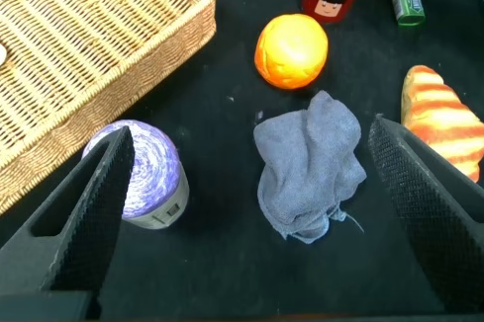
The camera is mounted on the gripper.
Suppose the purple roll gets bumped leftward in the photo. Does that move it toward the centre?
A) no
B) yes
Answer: A) no
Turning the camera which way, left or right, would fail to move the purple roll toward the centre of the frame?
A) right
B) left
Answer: A) right
